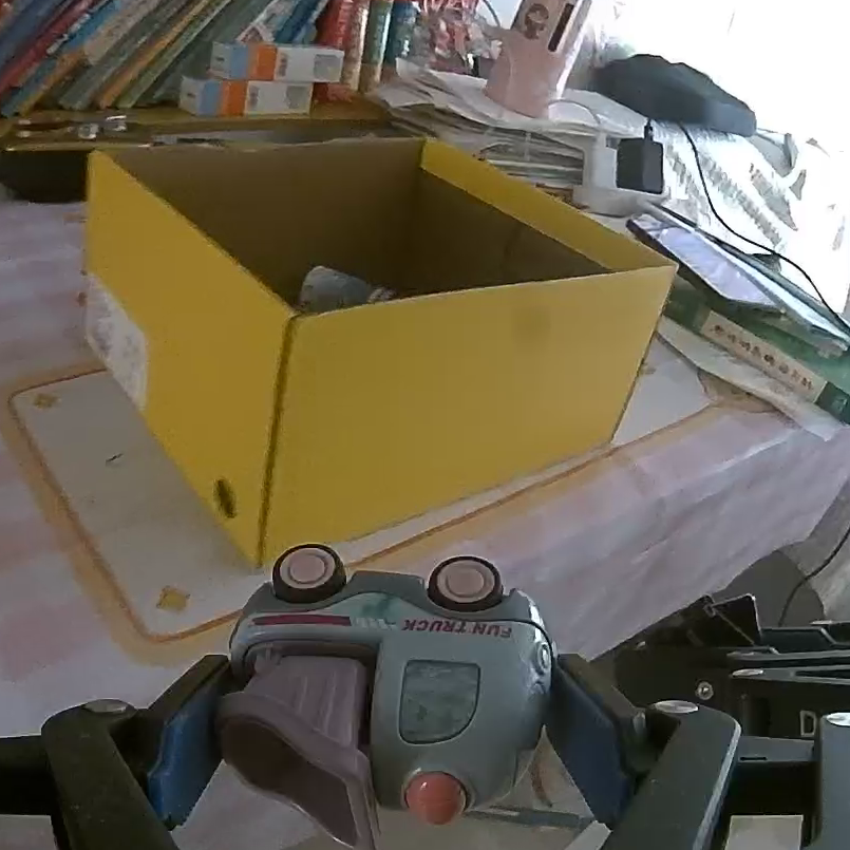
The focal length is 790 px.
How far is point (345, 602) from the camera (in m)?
0.132
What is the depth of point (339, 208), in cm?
49.2
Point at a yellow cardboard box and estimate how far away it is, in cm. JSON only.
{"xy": [502, 364], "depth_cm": 33.7}
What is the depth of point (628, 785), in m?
0.095
